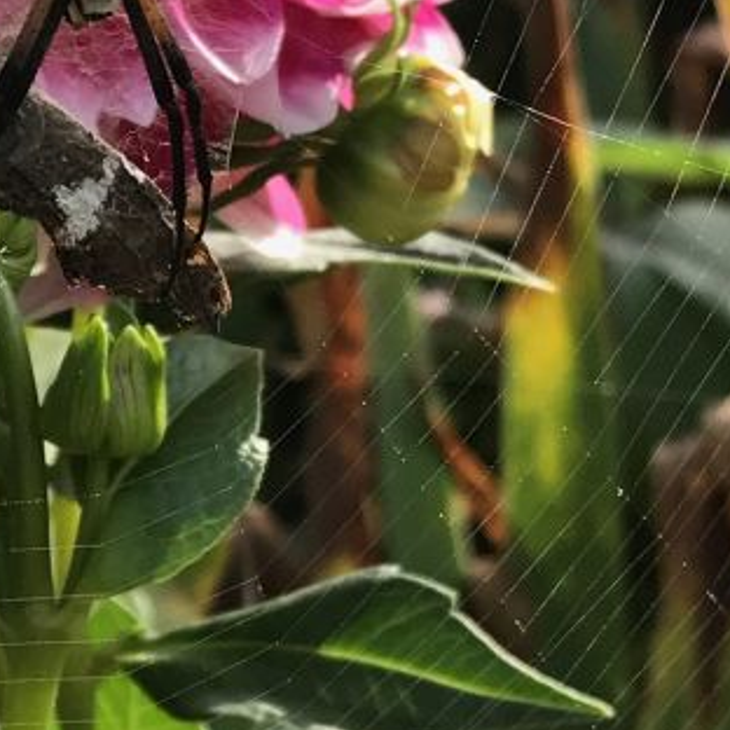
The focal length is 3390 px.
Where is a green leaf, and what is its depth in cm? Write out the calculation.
Location: (349, 663)
Edges: (120, 653), (607, 710)
Apparent size = √((607 - 120)² + (710 - 653)²) = 490 px
Real size ≈ 5.5 cm
Distance from the camera = focal length · real size / apparent size = 3390 · 5.5 / 490 = 38.1 cm
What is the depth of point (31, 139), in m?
0.296
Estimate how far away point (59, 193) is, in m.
0.300
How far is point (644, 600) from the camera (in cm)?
51.8
